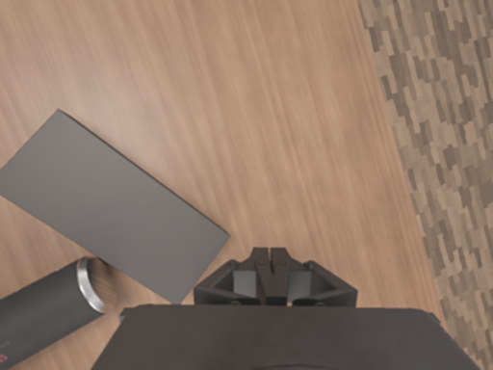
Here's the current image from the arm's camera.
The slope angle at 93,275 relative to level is 90°.
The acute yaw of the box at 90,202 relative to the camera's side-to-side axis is 38°.
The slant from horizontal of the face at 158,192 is 1°.
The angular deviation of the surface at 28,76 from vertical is 90°.
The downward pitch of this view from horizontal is 76°.
